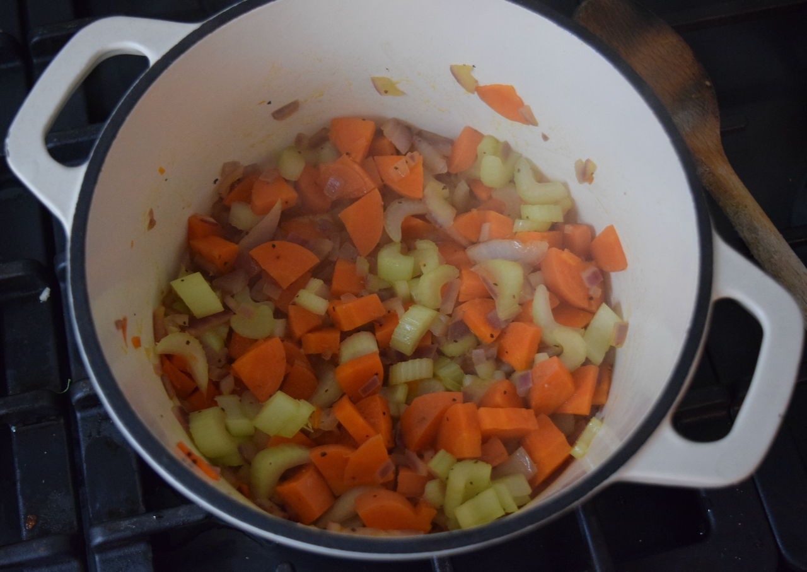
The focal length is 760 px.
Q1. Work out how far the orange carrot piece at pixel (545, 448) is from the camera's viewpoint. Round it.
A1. 31 centimetres, roughly.

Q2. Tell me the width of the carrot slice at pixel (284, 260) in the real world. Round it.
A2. 2 centimetres, roughly.

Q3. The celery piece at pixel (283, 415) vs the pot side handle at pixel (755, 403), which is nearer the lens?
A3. The pot side handle is the nearer one.

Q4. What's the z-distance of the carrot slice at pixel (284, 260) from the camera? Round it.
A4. The depth is 34 centimetres.

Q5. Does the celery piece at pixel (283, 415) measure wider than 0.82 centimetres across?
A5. Yes.

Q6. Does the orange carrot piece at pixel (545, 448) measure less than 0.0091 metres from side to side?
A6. No.

